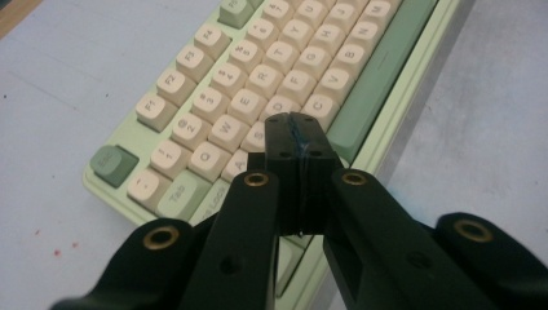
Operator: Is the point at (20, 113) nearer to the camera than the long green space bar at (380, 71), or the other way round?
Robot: the long green space bar at (380, 71)
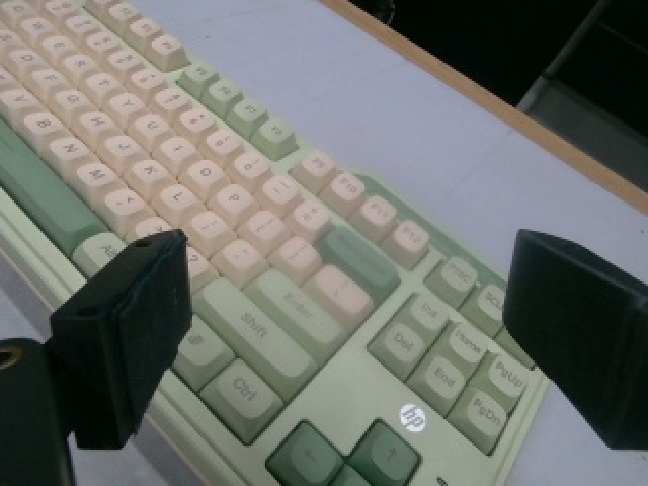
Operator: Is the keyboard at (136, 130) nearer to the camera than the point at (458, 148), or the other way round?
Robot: the keyboard at (136, 130)
